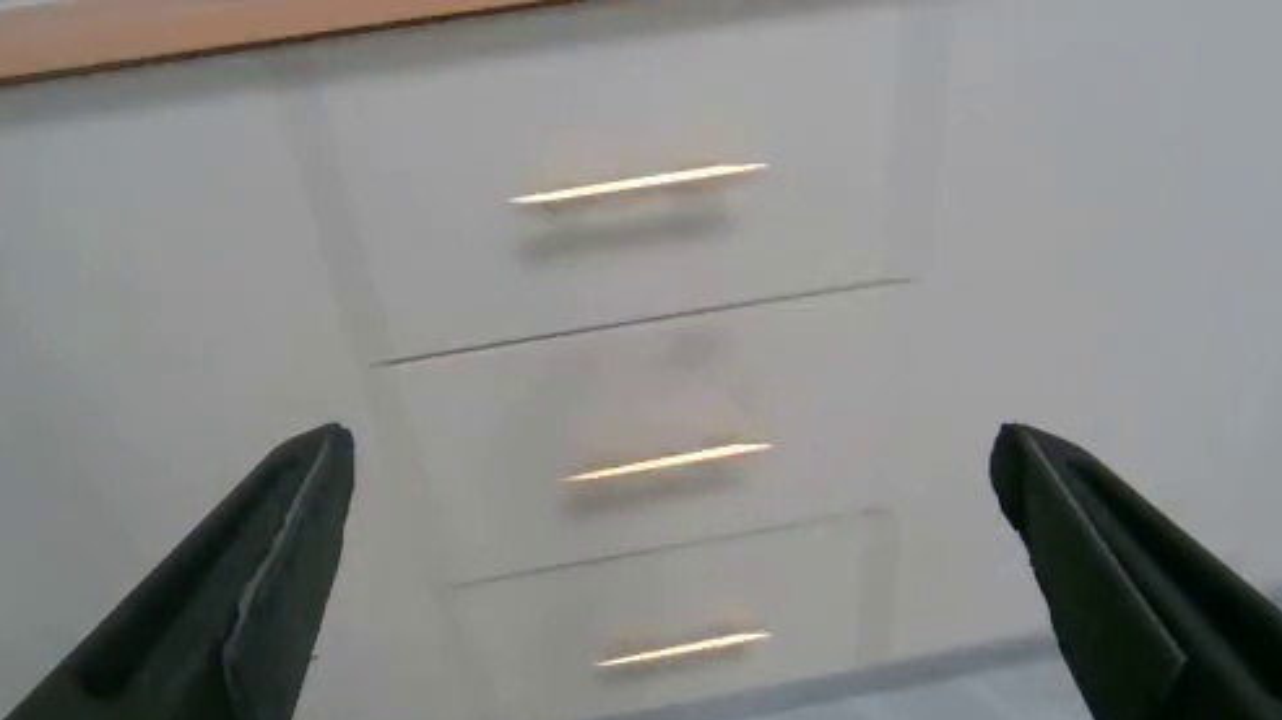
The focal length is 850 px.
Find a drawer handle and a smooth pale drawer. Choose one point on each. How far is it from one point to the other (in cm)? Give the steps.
Drawer handle: pixel (726, 170), depth: about 59.9 cm
Smooth pale drawer: pixel (490, 113), depth: about 55.3 cm
Gap in the image plane: about 16.1 cm
Depth gap = 59.9 - 55.3 = 4.6 cm
Total distance = sqrt(gap in the image plane^2 + depth gap^2) = sqrt(16.1^2 + 4.6^2) = 16.7 cm
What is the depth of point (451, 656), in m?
0.829
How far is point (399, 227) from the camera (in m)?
0.585
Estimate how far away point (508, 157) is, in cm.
57.1
